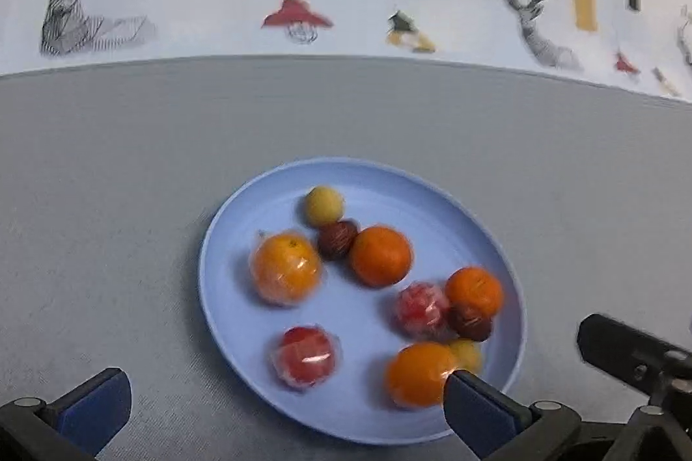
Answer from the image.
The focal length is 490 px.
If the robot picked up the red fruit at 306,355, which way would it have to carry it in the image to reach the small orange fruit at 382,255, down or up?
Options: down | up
up

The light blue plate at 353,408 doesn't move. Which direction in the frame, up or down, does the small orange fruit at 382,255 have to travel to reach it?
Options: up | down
down

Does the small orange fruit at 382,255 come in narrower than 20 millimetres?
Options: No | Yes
No

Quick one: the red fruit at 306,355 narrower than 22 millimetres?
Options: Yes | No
No

